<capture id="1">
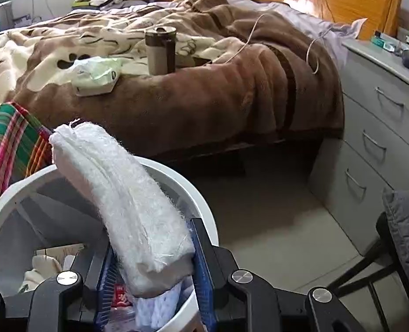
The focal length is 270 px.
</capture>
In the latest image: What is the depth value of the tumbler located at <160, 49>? Approximately 24.6 inches.
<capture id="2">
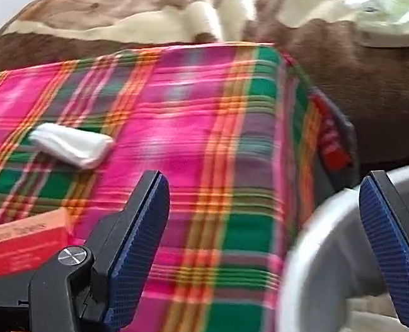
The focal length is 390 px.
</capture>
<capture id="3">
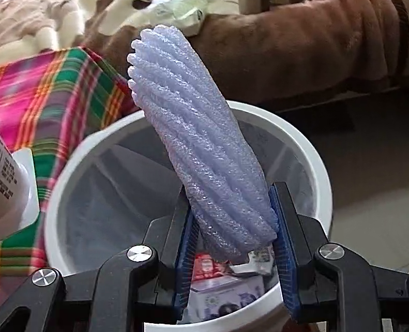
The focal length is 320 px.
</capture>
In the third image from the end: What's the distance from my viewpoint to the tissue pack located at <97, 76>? The camera is 22.0 inches from the tissue pack located at <97, 76>.
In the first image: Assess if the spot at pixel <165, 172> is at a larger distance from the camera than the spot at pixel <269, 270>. No
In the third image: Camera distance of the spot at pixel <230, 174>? It's roughly 4.1 inches from the lens.
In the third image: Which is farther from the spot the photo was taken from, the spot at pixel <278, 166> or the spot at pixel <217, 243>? The more distant is the spot at pixel <278, 166>.
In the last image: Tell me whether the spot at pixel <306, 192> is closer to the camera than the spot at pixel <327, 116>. Yes
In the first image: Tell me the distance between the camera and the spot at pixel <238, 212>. Roughly 35.4 inches from the viewpoint.
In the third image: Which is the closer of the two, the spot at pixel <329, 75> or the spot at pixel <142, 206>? Closer: the spot at pixel <142, 206>
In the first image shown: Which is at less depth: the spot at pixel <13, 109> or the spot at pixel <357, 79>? It's the spot at pixel <13, 109>.
